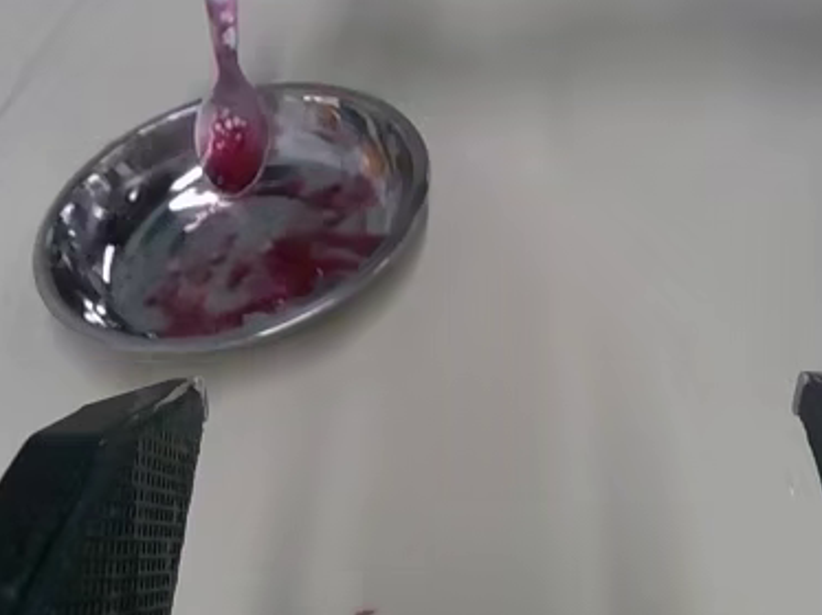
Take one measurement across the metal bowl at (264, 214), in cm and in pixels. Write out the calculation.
Actual size ~ 13.8 cm
Edges: (34, 265), (427, 178)
Size in the image = sqrt((427 - 34)**2 + (265 - 178)**2) = 403 px
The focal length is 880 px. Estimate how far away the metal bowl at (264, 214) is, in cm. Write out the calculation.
Distance = focal length * actual size / size in the image = 880 * 13.8 / 403 = 30.1 cm
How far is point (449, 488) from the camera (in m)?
0.242
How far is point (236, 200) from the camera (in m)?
0.333
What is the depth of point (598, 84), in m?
0.358
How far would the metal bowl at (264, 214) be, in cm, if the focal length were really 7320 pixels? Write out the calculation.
Distance = focal length * actual size / size in the image = 7320 * 13.8 / 403 = 250.7 cm
